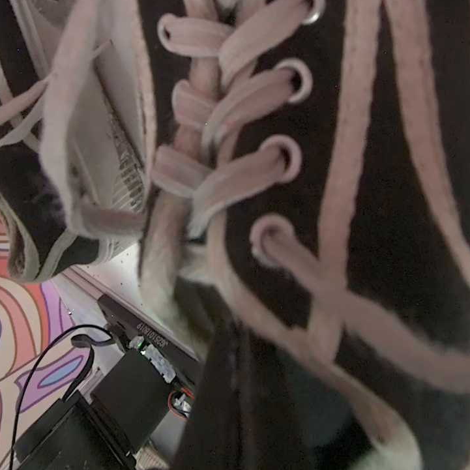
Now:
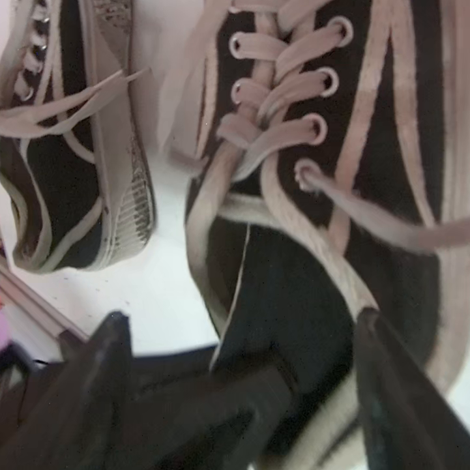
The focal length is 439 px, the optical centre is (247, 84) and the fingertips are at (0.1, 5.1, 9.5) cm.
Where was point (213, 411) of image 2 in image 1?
out of view
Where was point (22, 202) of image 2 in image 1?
[6, 212]
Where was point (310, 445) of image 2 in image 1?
out of view
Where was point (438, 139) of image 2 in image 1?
out of view
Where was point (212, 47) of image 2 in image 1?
[139, 37]
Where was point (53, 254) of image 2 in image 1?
[46, 264]
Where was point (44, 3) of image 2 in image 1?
out of view
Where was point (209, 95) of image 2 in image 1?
[147, 105]
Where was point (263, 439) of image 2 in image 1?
out of view
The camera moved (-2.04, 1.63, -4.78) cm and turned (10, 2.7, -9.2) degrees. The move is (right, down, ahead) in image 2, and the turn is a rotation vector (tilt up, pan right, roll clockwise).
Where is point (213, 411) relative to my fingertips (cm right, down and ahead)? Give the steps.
In image 1: out of view, so can't triangulate
Depth ≈ 13.8 cm
Right of the camera ≈ -1.0 cm
Down from the camera ≈ 9.6 cm
From the fingertips = (right, down, depth) − fingertips = (-1.0, 9.6, 13.8) − (0.1, 5.1, 9.5) = (-1.1, 4.5, 4.3) cm
Would the fingertips close on that exact spot? no
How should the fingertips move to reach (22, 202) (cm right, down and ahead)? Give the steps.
In image 1: (6, 212)
Lens distortion: small
Corrected for the turn = (6, 212) rotated by (-10, -2.7, 9.2) degrees = (-64, 258)
Shift in x = -64 − 22 = -86 px
Pixels from centre = -64 − 247 = -311 px
Depth = (focal length × move right − pixels from centre × move ahead) / shift = (439 × (-2.04) − (-311) × (-4.78)) / (-86) = (-895.56 − 1486.58) / (-86) = -2382.14 / (-86) = 27.7 cm
Right of the camera ≈ -14.1 cm
Down from the camera ≈ 6.9 cm
From the fingertips = (right, down, depth) − fingertips = (-14.1, 6.9, 27.7) − (0.1, 5.1, 9.5) = (-14.2, 1.8, 18.2) cm
Would the fingertips close on that exact spot? no
